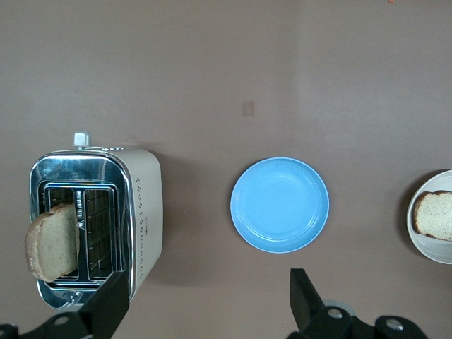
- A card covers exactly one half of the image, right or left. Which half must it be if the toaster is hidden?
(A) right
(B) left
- B
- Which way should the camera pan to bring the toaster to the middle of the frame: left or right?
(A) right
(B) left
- B
